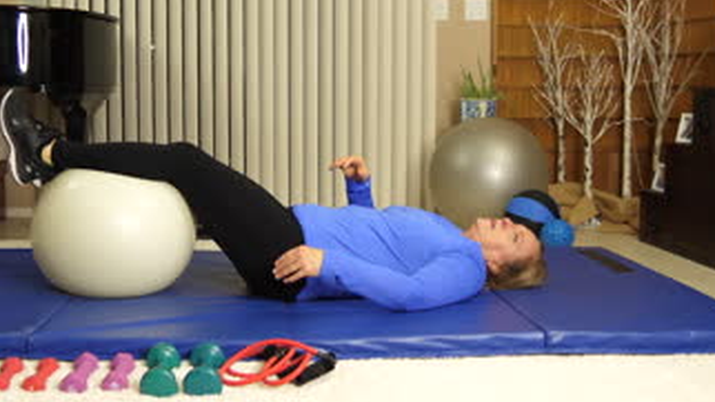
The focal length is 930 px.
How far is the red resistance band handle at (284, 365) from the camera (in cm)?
205.3
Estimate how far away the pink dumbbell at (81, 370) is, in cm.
199.3
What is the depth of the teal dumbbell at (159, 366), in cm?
195.0
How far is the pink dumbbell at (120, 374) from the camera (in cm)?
201.6
